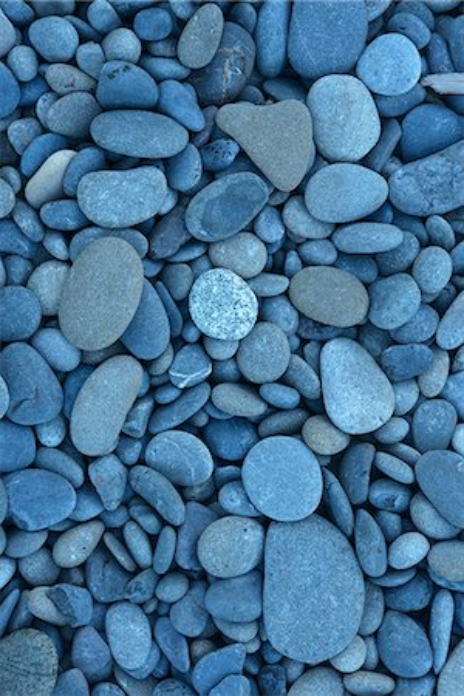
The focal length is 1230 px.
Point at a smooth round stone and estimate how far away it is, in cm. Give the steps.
Pixel: (311, 590)
Edges: (307, 518), (316, 662)
Size in the image = √((316 - 307)² + (662 - 518)²) = 144 px
Actual size ≈ 8.5 cm
Distance from the camera = focal length · actual size / size in the image = 1230 · 8.5 / 144 = 72.6 cm
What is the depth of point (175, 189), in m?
0.737
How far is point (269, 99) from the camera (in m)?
0.758
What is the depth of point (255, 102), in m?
0.751
